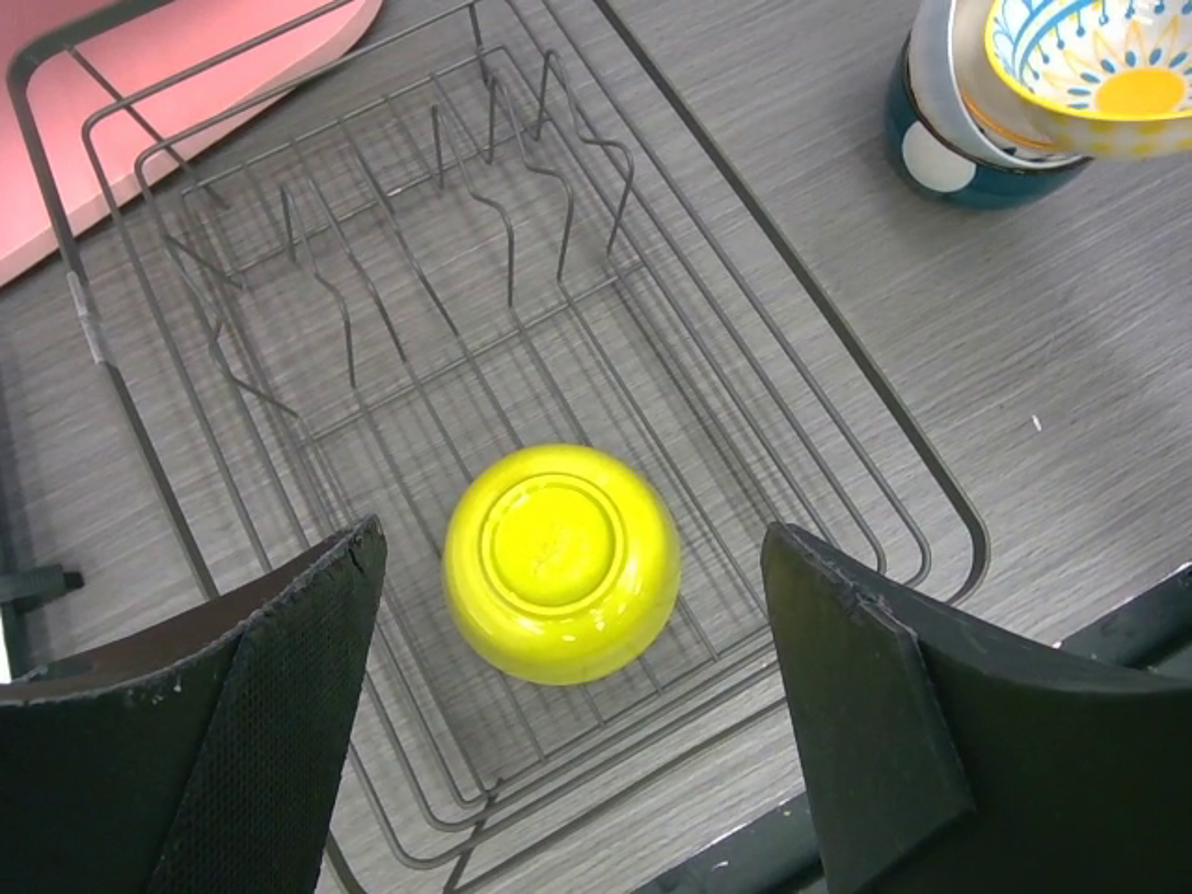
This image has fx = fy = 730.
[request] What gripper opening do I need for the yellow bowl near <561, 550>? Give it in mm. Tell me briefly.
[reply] Around 101 millimetres, I'd say.
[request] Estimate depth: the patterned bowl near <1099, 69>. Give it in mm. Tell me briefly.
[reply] 321 millimetres from the camera.
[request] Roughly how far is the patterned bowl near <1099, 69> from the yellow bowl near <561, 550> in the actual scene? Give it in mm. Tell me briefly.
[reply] I get 318 millimetres.
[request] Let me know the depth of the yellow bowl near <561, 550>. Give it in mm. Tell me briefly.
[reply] Close to 298 millimetres.
